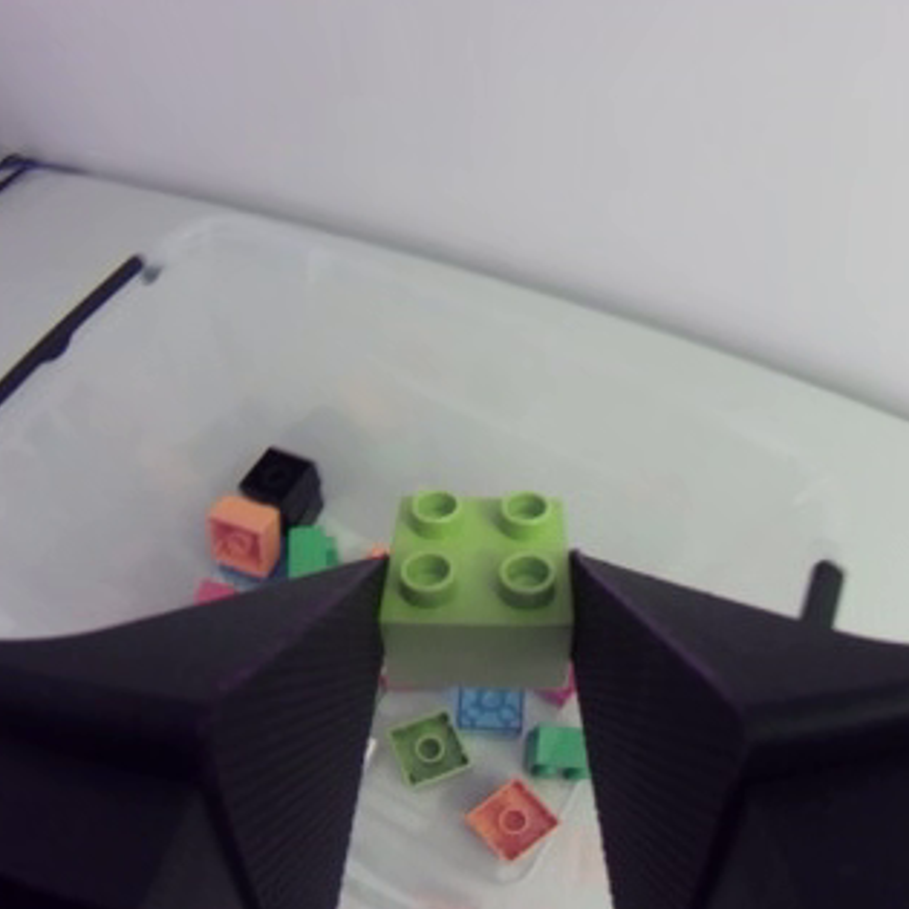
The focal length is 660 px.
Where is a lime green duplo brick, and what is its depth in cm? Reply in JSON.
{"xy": [474, 555], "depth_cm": 10.8}
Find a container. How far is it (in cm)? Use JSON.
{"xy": [108, 347], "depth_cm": 45.3}
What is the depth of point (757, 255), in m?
0.413
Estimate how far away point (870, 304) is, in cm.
39.9
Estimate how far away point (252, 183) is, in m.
0.545
